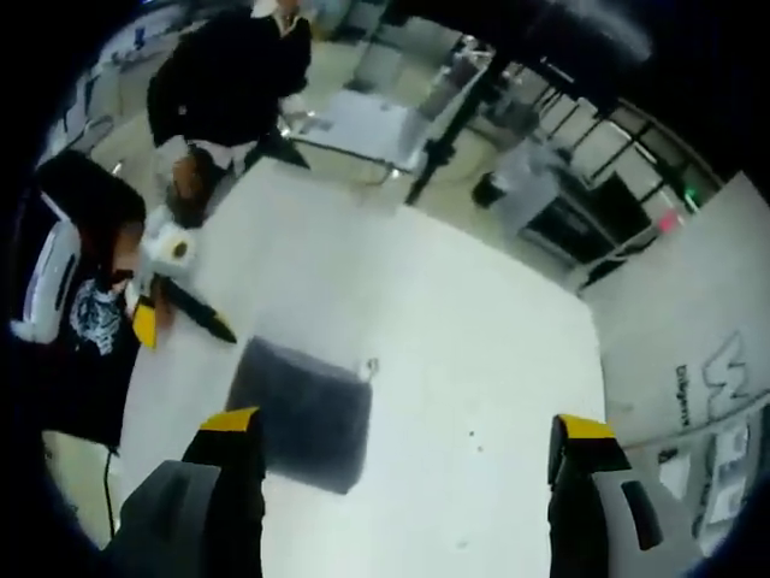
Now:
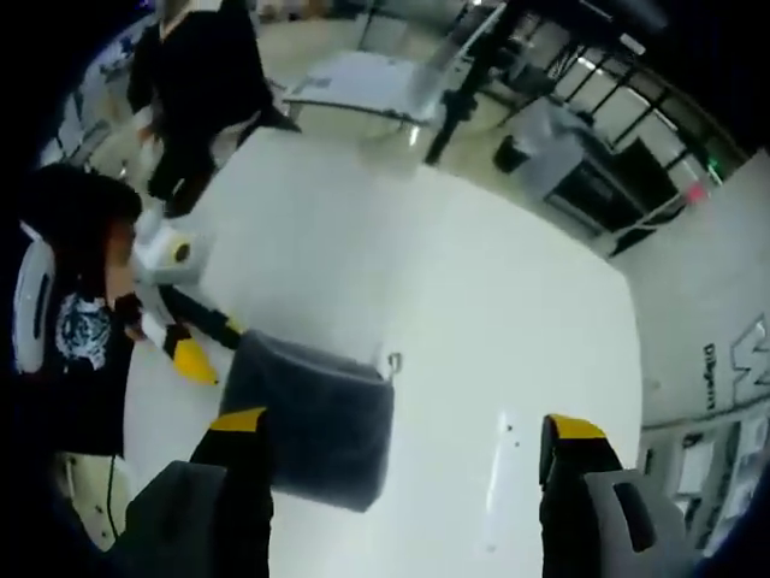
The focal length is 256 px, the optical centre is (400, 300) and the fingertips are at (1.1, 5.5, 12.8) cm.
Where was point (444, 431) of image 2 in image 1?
[416, 430]
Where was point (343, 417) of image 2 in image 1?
[327, 411]
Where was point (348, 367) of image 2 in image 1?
[332, 369]
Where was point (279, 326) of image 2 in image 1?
[272, 331]
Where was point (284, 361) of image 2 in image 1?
[277, 361]
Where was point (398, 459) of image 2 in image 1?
[375, 452]
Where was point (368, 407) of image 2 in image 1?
[349, 403]
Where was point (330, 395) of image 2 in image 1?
[316, 391]
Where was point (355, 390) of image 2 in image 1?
[338, 388]
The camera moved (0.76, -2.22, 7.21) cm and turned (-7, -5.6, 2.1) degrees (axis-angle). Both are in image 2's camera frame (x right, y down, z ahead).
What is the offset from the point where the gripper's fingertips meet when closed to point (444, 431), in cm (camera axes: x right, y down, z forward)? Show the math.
In image 1: (416, 430)
Lens distortion: small
Without the rotation = (416, 430) rotated by (7, 5.6, -2.1) degrees = (444, 393)
Disparity in y = 393 - 431 = -38 px
Pixels from centre = 393 - 300 = 93 px
Depth = (focal length * move down - pixels from centre * move ahead) / disparity = (256 * (-2.22) - 93 * 7.21) / (-38) = (-568.32 - 670.53) / (-38) = -1238.85 / (-38) = 32.6 cm
Right of the camera: about 6.2 cm
Down from the camera: about 18.6 cm
From the fingertips = (right, down, depth) - fingertips = (6.2, 18.6, 32.6) - (1.1, 5.5, 12.8) = (5.1, 13.1, 19.8) cm
If I closed now, would that point be between the fingertips? no
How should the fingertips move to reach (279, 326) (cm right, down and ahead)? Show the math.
In image 1: (272, 331)
Lens distortion: too large to triangulate
Estimated depth: about 31.0 cm
Right of the camera: about -16.0 cm
Down from the camera: about 3.4 cm
From the fingertips = (right, down, depth) - fingertips = (-16.0, 3.4, 31.0) - (1.1, 5.5, 12.8) = (-17.1, -2.1, 18.2) cm
If I closed now, would that point be between the fingertips? no
